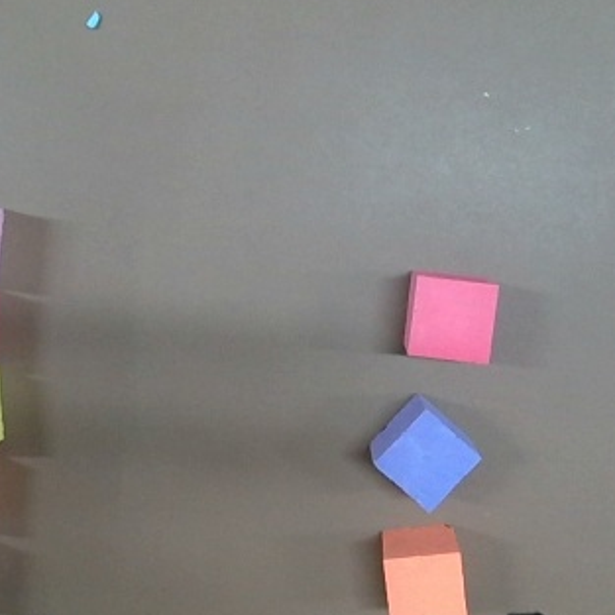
After spinning the image half a turn, is the pink block seen at (x=450, y=325) on the right-hand side?
Answer: no
Which half of the picture would contain the pink block seen at (x=450, y=325), left or right, after a flip that keeps the top and bottom edges where they are?
Answer: left
